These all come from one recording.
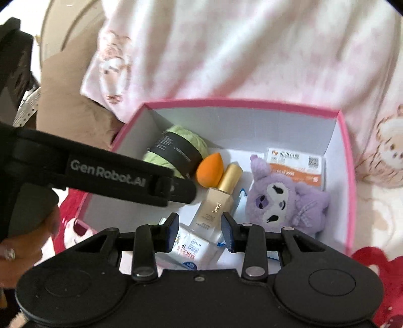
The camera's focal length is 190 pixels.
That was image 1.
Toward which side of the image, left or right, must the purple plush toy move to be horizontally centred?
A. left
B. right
A
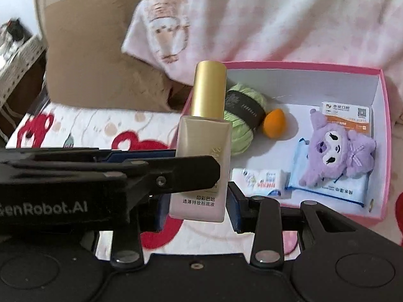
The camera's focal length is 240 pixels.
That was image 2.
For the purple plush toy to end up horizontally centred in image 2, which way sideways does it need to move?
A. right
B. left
B
